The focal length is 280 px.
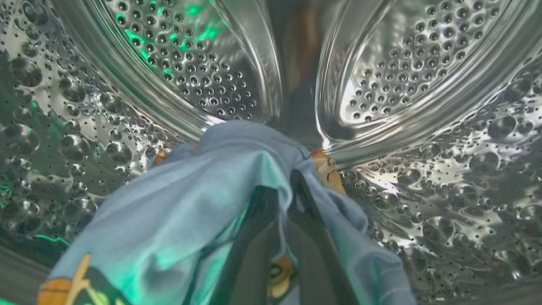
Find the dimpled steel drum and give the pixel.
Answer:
(479,145)

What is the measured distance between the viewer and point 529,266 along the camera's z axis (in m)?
0.176

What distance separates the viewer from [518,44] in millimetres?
192

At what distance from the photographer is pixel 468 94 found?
227mm

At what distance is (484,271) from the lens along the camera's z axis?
0.199 m

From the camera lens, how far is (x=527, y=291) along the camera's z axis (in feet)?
0.563

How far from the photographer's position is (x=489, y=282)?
19.4 cm

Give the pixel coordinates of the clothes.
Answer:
[182, 211]
